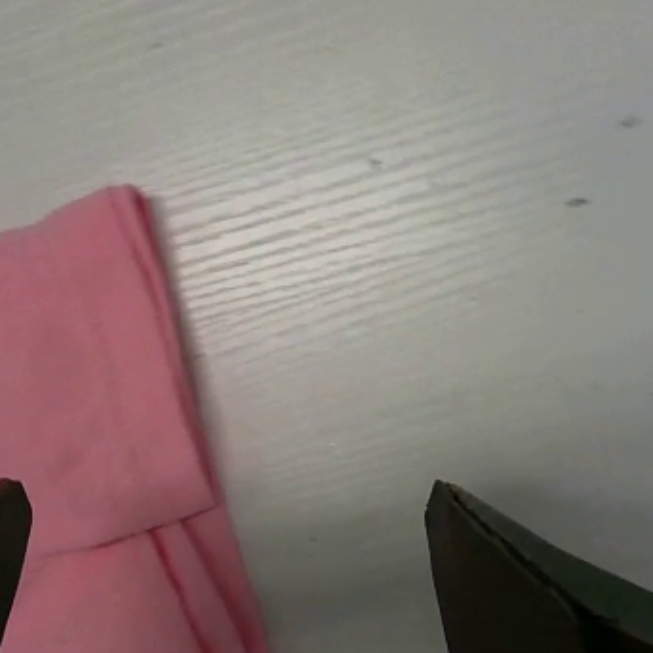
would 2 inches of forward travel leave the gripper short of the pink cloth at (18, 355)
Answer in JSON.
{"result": true}
